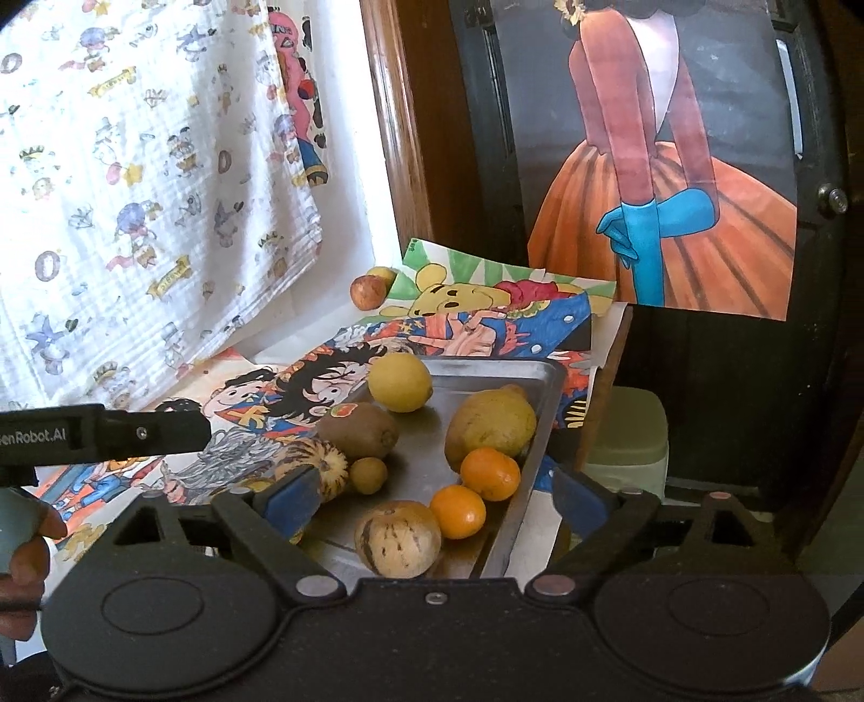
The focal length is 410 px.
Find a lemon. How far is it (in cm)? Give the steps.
Location: (399, 383)
Edges: (366, 382), (432, 382)
Span in the image = 432 − 366 = 66 px
Real span ≈ 6.1 cm
Distance from the camera = focal length × real span ÷ span in the image = 410 × 6.1 ÷ 66 = 37.9 cm
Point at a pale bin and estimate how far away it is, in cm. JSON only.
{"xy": [632, 432], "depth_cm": 68.9}
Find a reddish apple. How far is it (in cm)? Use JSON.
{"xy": [370, 291], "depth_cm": 67.6}
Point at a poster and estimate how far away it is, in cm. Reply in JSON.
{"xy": [675, 189], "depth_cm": 62.3}
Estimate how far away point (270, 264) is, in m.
0.55
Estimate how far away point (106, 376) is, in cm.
36.2
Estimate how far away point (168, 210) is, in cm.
39.4
